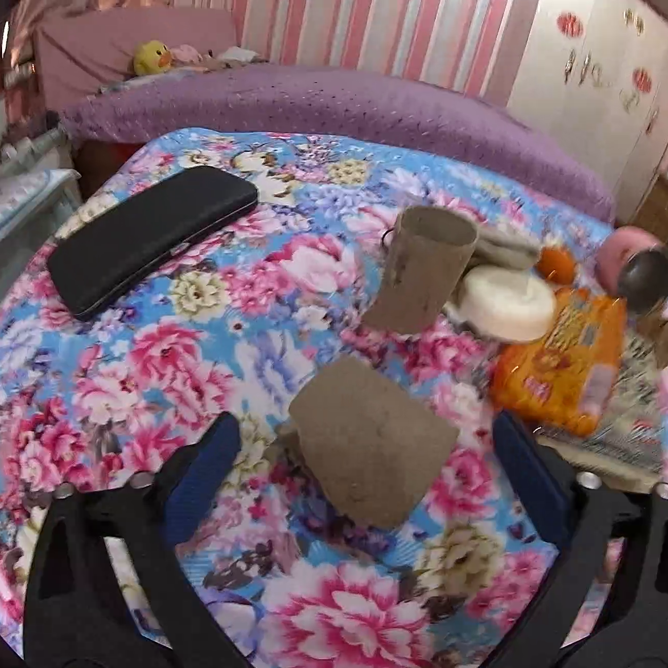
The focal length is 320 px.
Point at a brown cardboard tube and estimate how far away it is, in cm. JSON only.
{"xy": [422, 286], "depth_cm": 13.8}
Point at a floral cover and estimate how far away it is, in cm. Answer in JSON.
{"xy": [237, 321], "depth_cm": 14.5}
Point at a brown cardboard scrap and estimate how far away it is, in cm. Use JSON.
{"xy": [371, 444], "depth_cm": 9.6}
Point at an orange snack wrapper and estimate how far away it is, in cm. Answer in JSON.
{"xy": [559, 379], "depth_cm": 12.6}
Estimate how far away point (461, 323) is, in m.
0.175
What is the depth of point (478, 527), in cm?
10.3
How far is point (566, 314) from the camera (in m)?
0.177
